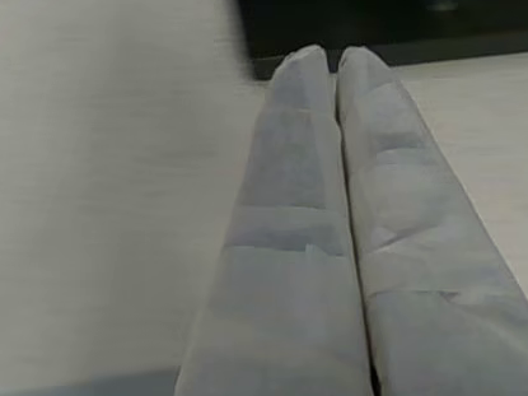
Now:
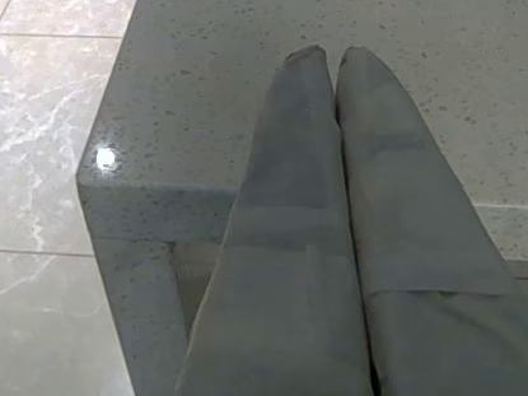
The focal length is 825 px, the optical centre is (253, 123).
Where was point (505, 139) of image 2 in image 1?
[34, 295]
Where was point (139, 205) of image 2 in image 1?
out of view
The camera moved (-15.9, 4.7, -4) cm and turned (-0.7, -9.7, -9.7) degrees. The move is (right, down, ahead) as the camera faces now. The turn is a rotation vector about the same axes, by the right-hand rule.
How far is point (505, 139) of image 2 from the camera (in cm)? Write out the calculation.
Same point in image 1: (34, 295)
Lens distortion: small
Without the rotation = (34, 295) rotated by (0.7, 9.7, 9.7) degrees = (154, 253)
Parallax in x = 154 − 505 = -351 px
Pixels from centre = 154 − 253 = -99 px
Depth = (focal length × move right − pixels from centre × move ahead) / parallax = (825 × (-15.9) − (-99) × (-4)) / (-351) = (-13117.5 − 396) / (-351) = -13513.5 / (-351) = 38.5 cm
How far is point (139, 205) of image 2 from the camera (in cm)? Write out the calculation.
Same point in image 1: out of view, so can't triangulate
Depth by eye ≈ 36.8 cm
